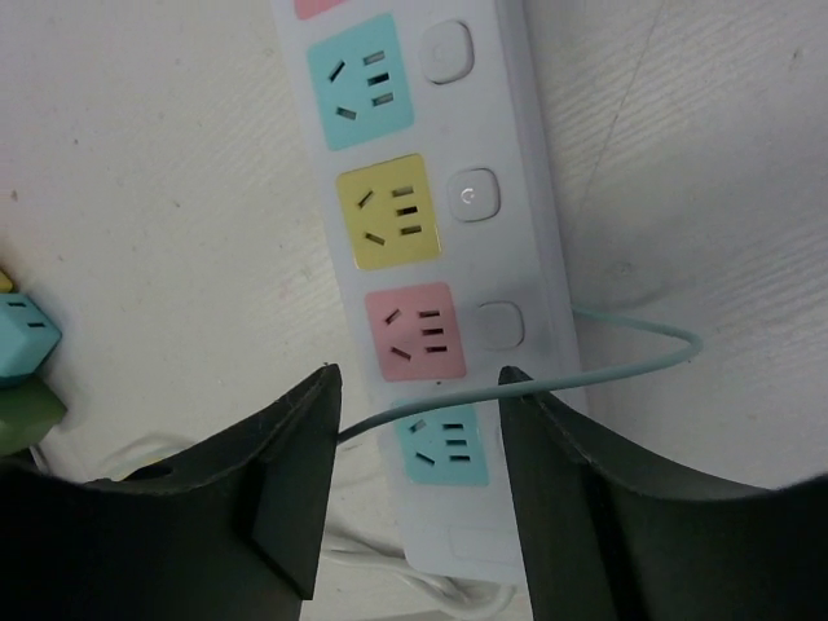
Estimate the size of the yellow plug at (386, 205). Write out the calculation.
Physical span ≈ 3.4 cm
Opposite edges: (378, 165), (399, 265)
Span in the image = sqrt((399 - 378)^2 + (265 - 165)^2) = 102 px
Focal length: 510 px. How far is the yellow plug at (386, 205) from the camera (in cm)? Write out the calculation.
Depth = focal length * physical span / span in the image = 510 * 3.4 / 102 = 17.0 cm
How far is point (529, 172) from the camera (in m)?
0.154
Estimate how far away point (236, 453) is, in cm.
8.4
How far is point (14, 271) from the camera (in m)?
0.320
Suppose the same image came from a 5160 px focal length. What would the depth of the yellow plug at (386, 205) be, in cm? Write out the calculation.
Depth = focal length * physical span / span in the image = 5160 * 3.4 / 102 = 172.0 cm
